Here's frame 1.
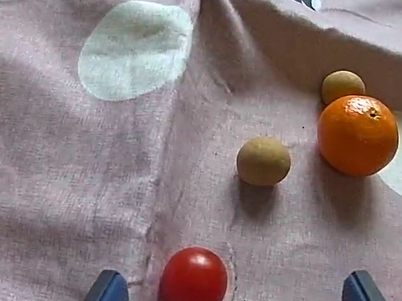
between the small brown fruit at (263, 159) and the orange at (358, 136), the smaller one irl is the small brown fruit.
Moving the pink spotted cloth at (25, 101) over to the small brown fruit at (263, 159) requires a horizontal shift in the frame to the right.
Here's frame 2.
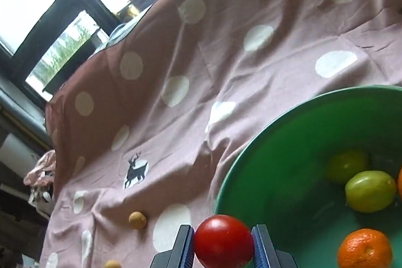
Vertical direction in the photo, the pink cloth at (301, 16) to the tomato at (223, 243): down.
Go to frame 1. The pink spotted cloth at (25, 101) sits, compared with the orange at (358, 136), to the left in the photo.
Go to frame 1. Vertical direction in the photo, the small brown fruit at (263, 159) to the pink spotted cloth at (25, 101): up.
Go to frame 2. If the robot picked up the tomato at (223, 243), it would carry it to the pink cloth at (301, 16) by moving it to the right in the frame.
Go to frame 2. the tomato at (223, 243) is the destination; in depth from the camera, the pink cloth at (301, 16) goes closer
